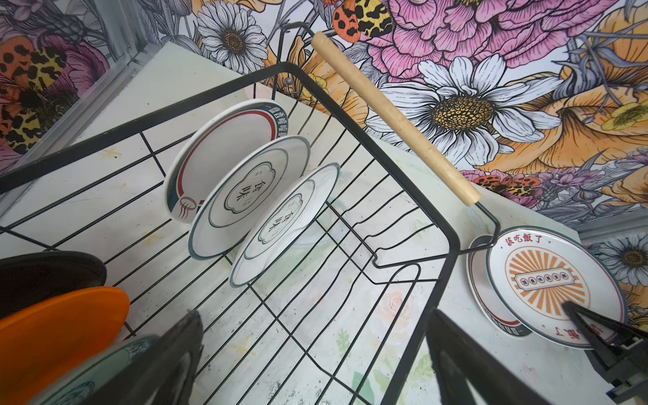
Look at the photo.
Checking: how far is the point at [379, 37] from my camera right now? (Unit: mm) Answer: 365 millimeters
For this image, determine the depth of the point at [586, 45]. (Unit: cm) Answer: 32.1 centimeters
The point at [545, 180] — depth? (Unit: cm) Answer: 53.8 centimeters
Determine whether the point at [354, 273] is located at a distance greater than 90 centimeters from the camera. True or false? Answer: False
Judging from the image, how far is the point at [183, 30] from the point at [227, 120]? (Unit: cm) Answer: 32.6 centimeters
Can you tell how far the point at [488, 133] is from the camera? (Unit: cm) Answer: 46.5 centimeters
